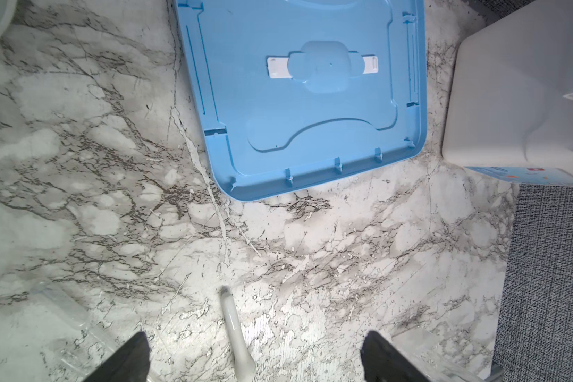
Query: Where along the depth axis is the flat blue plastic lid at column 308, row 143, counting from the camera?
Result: 273 mm
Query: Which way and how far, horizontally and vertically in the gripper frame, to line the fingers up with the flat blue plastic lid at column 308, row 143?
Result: Right 67 mm, up 33 mm
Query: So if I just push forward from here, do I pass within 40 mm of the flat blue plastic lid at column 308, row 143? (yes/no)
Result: No
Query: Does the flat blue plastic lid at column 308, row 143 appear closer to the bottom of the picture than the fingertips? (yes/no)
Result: No
